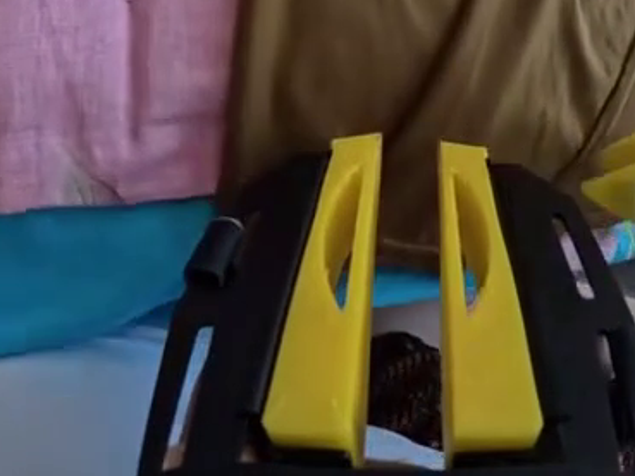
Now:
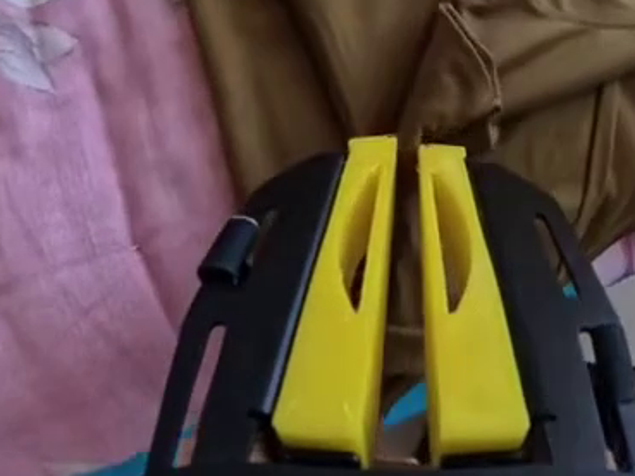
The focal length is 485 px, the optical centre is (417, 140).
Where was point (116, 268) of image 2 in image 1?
[102, 6]
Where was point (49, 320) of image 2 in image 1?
[12, 26]
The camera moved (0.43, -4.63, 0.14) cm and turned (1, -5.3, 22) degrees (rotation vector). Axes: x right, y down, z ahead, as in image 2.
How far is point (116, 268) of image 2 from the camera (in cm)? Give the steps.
Same point in image 1: (102, 6)
Lens distortion: too large to triangulate
Estimated depth ≈ 14.5 cm
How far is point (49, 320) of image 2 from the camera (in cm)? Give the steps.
Same point in image 1: (12, 26)
Lens distortion: too large to triangulate
Estimated depth ≈ 12.9 cm
